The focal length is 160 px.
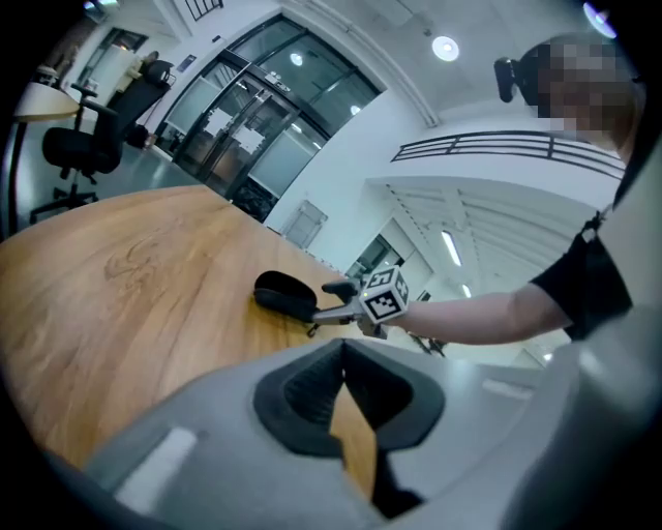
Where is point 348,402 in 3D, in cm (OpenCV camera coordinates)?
(1.6, 23.1, 20.9)

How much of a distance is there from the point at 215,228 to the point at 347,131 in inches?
129.27

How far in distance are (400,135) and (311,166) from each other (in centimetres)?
208.0

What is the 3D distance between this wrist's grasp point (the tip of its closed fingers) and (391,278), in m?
0.167

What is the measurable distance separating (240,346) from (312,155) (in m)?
3.445

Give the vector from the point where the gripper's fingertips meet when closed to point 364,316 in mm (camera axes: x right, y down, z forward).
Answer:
(41, 45, 170)

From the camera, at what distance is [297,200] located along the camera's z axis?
2.812m

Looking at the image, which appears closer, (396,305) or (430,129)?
(396,305)

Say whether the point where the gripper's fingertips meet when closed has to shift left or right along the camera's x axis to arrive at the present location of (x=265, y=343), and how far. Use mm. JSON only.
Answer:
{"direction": "left", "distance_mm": 129}

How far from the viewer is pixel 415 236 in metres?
3.866

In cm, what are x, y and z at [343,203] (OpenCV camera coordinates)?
(11.2, -121.6, 305.5)

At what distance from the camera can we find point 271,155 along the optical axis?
2.544 meters

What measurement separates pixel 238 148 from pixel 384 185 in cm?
301.3

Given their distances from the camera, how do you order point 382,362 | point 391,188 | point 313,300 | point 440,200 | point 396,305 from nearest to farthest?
point 382,362, point 396,305, point 313,300, point 440,200, point 391,188

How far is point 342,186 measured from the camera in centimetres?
292.1

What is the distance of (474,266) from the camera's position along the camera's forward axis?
2.653m

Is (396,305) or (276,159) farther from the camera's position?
(276,159)

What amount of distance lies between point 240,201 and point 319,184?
1489mm

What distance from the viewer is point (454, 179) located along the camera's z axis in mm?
1403

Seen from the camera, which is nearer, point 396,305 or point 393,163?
point 396,305

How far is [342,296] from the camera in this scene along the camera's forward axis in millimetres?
364

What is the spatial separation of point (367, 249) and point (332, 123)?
3.010 m

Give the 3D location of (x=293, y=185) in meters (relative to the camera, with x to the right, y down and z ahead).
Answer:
(-0.848, -1.458, 2.705)

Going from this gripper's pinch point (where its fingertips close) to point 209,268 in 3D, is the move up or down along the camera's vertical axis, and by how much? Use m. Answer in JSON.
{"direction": "up", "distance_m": 0.043}

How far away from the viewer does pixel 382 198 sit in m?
3.212

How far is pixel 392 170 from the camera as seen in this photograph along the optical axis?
2427 mm

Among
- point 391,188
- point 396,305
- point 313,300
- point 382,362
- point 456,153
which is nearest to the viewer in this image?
point 382,362
